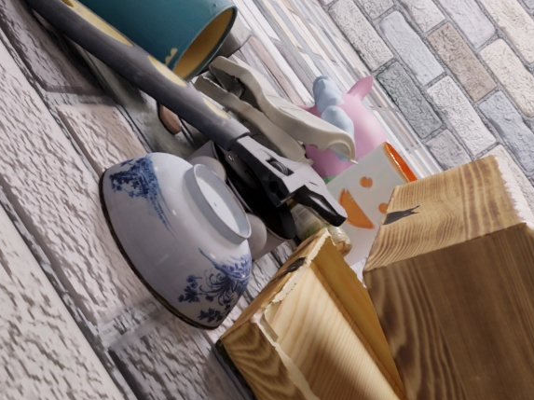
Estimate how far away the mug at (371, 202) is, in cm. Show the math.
Edge pixels: (406, 162), (345, 260)
True size ~ 11.2 cm
Size in the image = sqrt((406 - 345)**2 + (260 - 162)**2) = 115 px
Focal length ~ 860 px
Distance = focal length * true size / size in the image = 860 * 11.2 / 115 = 83.8 cm
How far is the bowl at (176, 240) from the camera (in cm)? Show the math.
Edge pixels: (113, 165), (219, 325)
True size ~ 11.3 cm
Size in the image = sqrt((219 - 113)**2 + (325 - 165)**2) = 192 px
Distance = focal length * true size / size in the image = 860 * 11.3 / 192 = 50.6 cm
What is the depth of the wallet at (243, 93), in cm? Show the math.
Edge pixels: (218, 57), (287, 135)
True size ~ 10.8 cm
Size in the image = sqrt((287 - 218)**2 + (135 - 57)**2) = 104 px
Distance = focal length * true size / size in the image = 860 * 10.8 / 104 = 89.3 cm
